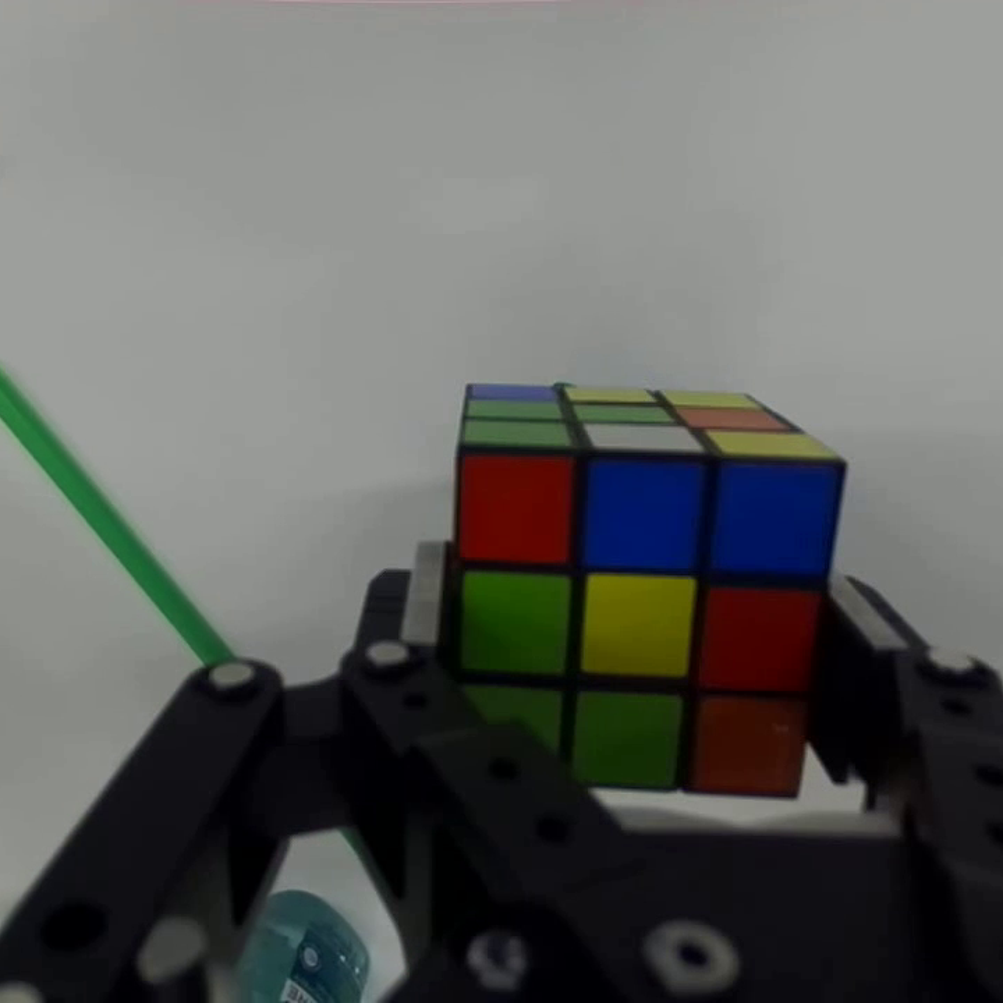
Prompt: Hey, which is nearer the camera, the green block at 510,603 or the small teal bottle?
Response: the green block

Prompt: Quick one: depth of the green stick at 3,394, in cm? A rough figure will do.
Response: 28 cm

